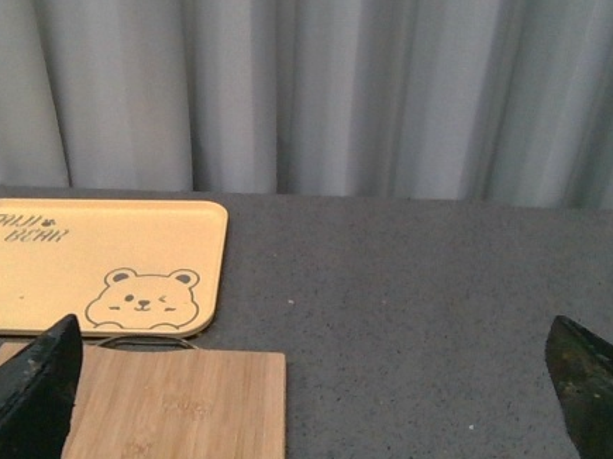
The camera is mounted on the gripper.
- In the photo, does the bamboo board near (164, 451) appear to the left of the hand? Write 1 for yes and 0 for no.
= 1
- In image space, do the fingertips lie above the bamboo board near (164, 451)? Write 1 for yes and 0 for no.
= 1
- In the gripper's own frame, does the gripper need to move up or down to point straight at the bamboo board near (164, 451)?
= down
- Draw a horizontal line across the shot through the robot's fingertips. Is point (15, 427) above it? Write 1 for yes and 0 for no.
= 0
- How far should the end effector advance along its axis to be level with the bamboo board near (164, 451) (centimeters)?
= 16.7
